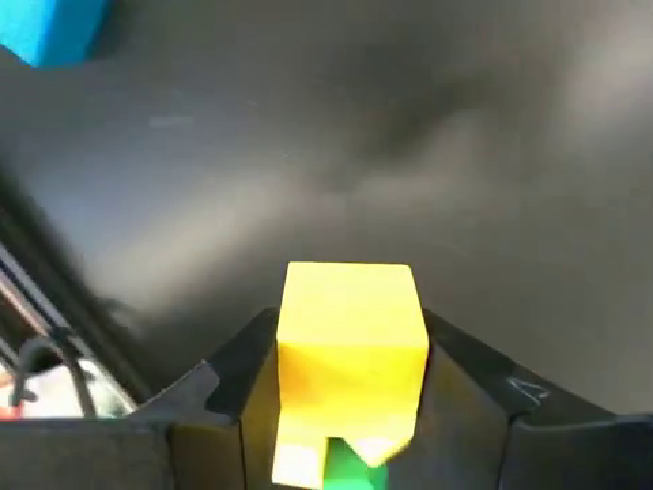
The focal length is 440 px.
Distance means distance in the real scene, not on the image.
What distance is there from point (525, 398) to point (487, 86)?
0.134 metres

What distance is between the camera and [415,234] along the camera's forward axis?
0.198 meters

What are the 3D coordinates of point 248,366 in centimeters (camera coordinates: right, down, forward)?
(-1.3, 2.0, 7.3)

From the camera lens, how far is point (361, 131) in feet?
0.595

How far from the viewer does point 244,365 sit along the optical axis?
0.073 meters

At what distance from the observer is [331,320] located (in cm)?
8.6

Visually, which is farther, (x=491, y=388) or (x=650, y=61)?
(x=650, y=61)

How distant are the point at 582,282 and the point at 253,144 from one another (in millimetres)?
155

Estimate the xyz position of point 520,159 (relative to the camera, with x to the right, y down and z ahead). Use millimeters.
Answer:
(76, -33, 176)

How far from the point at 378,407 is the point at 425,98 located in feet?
0.411

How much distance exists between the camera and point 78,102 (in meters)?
0.194

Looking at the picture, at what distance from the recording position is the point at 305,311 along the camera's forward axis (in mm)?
89

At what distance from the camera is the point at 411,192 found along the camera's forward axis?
0.620ft

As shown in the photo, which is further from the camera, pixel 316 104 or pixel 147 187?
pixel 147 187

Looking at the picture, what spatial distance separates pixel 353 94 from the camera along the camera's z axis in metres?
0.175

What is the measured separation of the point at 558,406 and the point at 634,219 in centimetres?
15.2

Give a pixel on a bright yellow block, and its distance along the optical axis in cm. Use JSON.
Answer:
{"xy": [353, 342], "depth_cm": 8.1}

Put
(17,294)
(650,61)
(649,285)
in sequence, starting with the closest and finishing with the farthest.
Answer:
(650,61)
(649,285)
(17,294)

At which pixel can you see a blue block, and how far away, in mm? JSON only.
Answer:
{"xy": [41, 29], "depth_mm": 156}
